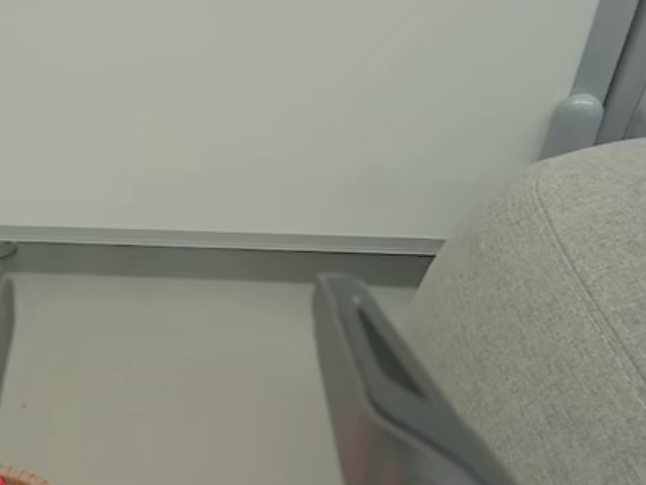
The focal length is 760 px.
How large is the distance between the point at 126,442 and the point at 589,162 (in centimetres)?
41.4

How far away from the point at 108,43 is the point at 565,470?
473 millimetres

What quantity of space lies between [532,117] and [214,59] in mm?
272

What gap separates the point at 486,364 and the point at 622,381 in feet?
0.22

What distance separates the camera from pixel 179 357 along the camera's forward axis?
0.71 metres

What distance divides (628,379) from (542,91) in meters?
0.42

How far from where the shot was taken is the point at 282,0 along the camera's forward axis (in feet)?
1.99

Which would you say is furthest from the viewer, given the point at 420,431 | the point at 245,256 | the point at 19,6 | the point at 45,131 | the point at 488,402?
the point at 245,256

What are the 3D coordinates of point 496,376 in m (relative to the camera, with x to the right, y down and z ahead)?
(0.072, 0.058, 0.356)

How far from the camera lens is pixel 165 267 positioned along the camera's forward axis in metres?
0.81

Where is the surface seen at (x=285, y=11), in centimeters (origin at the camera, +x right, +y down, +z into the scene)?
(-3.0, -18.4, 61.2)

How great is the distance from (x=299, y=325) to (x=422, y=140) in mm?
211

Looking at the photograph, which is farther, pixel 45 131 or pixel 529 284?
pixel 45 131

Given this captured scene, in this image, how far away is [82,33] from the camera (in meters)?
0.60

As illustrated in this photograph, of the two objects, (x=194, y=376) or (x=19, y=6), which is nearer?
(x=19, y=6)

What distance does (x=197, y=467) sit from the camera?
61.6cm

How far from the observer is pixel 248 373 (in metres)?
0.70

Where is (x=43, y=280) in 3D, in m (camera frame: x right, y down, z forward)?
(-0.293, 0.043, 0.765)

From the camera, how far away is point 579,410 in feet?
1.03

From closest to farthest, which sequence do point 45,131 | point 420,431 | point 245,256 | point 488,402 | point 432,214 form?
1. point 420,431
2. point 488,402
3. point 45,131
4. point 432,214
5. point 245,256

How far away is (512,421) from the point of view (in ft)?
1.11

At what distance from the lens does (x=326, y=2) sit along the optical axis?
2.005ft
